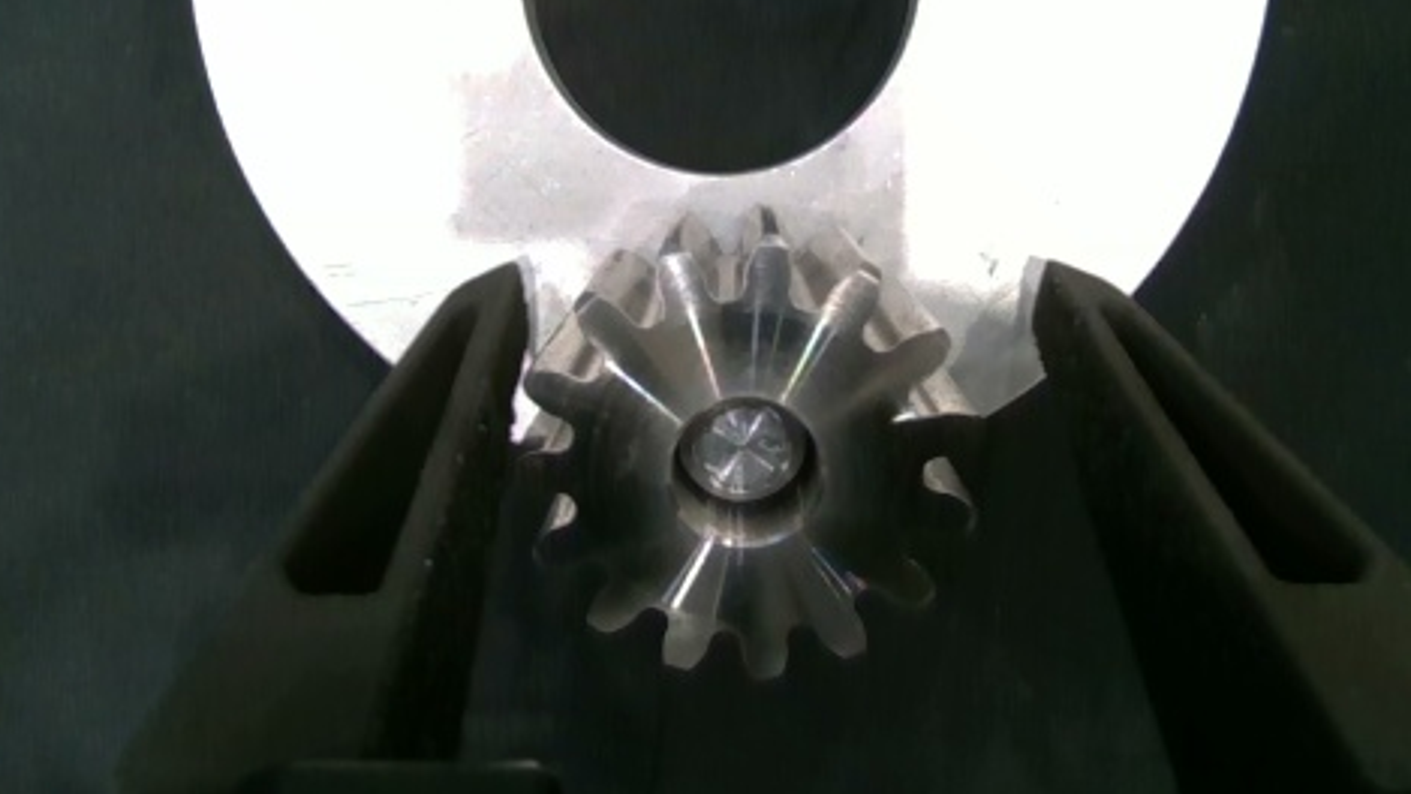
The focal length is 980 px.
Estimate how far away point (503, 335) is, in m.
0.110
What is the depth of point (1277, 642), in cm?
7.2
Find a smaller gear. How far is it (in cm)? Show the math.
Pixel: (753, 422)
Edge pixels: (533, 460), (974, 428)
Size in pixels = √((974 − 533)² + (460 − 428)²) = 442 px
Real size ≈ 4.8 cm
Depth = focal length × real size / size in pixels = 980 × 4.8 / 442 = 10.6 cm
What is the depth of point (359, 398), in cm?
14.6
